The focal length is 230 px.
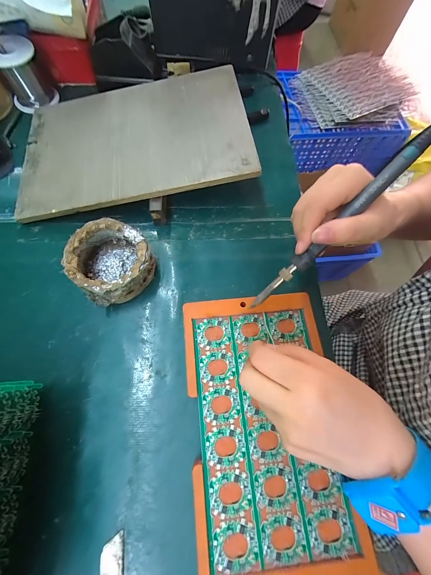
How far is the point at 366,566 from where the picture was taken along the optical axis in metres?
0.18

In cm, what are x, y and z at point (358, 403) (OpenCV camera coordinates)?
(9.3, 7.6, 15.1)

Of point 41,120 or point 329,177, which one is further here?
point 41,120

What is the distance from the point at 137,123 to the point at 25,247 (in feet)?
0.69

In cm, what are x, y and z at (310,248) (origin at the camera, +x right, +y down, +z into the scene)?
(8.3, -3.4, 20.3)

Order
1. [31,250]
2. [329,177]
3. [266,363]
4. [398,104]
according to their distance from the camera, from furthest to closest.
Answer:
[398,104] > [31,250] > [329,177] > [266,363]

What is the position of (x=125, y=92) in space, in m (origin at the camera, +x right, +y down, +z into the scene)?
(-0.128, -0.277, 0.328)

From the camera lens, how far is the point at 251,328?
0.25 m

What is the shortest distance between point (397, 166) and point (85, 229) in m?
0.29

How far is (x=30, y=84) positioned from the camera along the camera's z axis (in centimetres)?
32.8

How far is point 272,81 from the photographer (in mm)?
401

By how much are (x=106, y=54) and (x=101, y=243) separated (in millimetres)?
274

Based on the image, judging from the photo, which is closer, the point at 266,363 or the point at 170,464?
the point at 266,363

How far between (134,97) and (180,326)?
32.4cm

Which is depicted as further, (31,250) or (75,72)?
(75,72)

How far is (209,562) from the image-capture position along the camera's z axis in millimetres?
181

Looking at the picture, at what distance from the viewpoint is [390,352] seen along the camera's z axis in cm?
20.7

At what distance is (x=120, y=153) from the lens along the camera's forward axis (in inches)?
11.54

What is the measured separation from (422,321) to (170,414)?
0.24 metres

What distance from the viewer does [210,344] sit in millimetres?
241

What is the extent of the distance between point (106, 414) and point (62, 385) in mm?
53

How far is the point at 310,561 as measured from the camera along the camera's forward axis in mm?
183

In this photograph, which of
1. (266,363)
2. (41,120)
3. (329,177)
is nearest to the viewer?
(266,363)
